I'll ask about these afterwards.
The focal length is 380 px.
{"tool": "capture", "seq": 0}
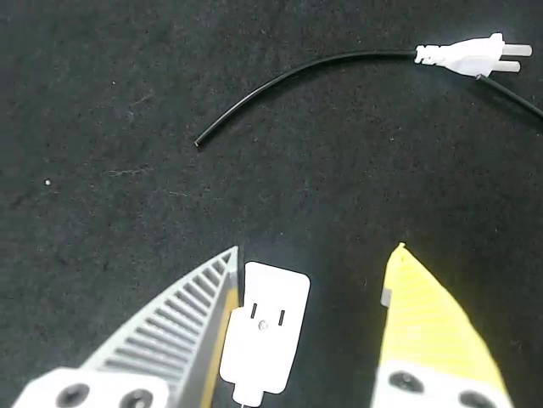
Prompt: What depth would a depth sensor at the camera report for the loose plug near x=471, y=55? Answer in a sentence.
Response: The loose plug near x=471, y=55 sits 19.4 cm from the camera.

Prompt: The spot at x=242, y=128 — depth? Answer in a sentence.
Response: The depth of the spot at x=242, y=128 is 19.2 cm.

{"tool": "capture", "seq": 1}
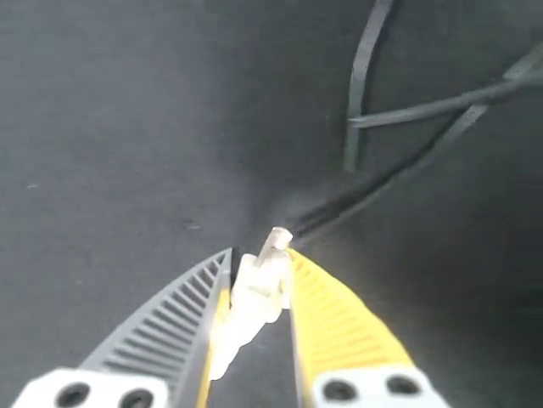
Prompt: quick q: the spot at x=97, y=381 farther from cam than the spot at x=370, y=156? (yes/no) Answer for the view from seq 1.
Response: no

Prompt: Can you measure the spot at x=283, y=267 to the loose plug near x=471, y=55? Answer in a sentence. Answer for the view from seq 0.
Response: A string stretched from the spot at x=283, y=267 to the loose plug near x=471, y=55 would measure 14.1 cm.

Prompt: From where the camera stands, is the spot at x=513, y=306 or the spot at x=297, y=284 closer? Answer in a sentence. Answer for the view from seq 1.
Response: In the comparison between the spot at x=513, y=306 and the spot at x=297, y=284, the closer to the camera is the spot at x=297, y=284.

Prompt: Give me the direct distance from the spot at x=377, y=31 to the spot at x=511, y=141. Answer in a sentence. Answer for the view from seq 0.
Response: Between the spot at x=377, y=31 and the spot at x=511, y=141, the distance is 9.0 cm.

